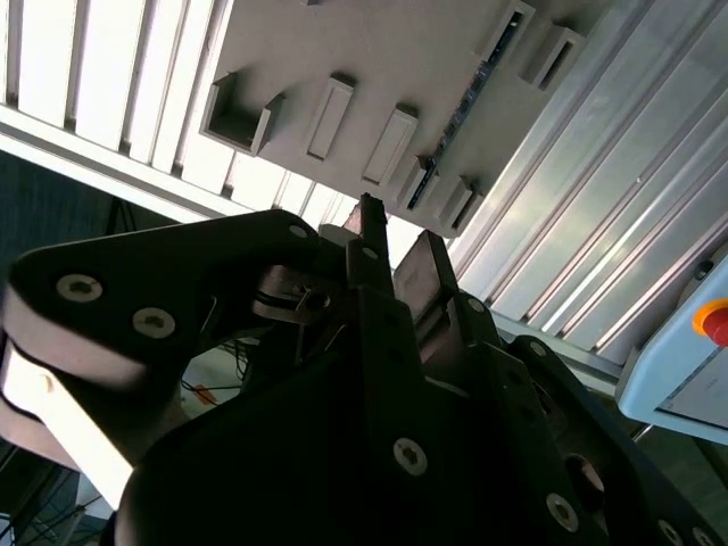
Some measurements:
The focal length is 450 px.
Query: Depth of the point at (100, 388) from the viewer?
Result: Depth: 69mm.
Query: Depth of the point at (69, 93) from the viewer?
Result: Depth: 314mm.
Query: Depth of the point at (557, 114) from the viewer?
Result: Depth: 308mm.
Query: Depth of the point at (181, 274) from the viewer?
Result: Depth: 84mm.
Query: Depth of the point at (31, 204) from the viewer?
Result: Depth: 1276mm.
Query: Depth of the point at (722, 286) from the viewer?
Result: Depth: 333mm.
